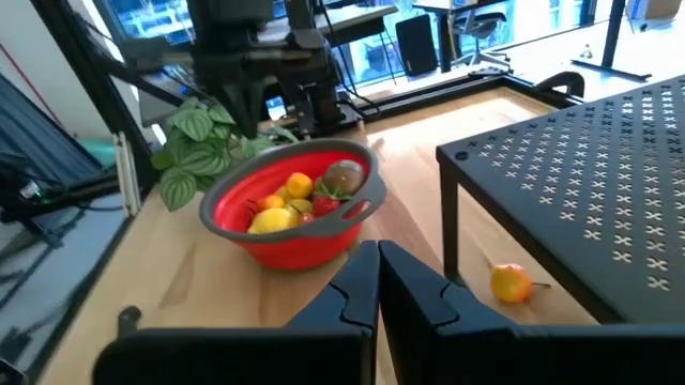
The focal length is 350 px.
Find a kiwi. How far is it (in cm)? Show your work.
Position in the image: (344, 178)
Edges: (322, 178), (364, 178)
Apparent size = 364 − 322 = 42 px
Actual size ≈ 4.5 cm
Depth = focal length × actual size ÷ apparent size = 350 × 4.5 ÷ 42 = 37.5 cm
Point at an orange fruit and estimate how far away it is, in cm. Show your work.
Position in the image: (301, 183)
Edges: (286, 185), (313, 185)
Apparent size = 313 − 286 = 27 px
Actual size ≈ 3.2 cm
Depth = focal length × actual size ÷ apparent size = 350 × 3.2 ÷ 27 = 41.5 cm
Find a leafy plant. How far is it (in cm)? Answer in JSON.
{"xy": [208, 148], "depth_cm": 49.9}
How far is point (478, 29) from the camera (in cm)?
310.6
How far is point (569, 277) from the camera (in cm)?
14.7
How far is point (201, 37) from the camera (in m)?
0.31
